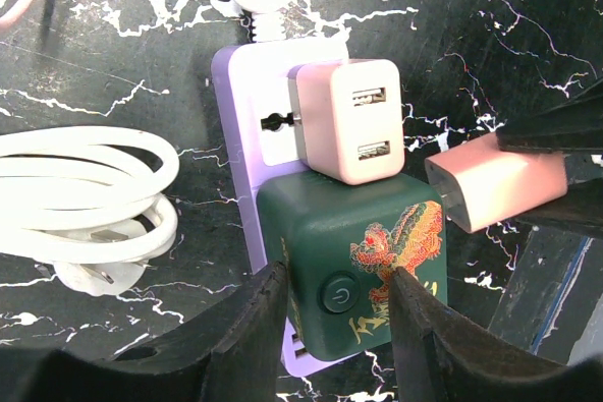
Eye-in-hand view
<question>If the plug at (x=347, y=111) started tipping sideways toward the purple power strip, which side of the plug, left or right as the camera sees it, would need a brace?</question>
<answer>left</answer>
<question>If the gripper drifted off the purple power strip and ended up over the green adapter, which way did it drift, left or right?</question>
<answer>right</answer>
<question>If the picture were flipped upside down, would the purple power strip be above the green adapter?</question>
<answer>no</answer>
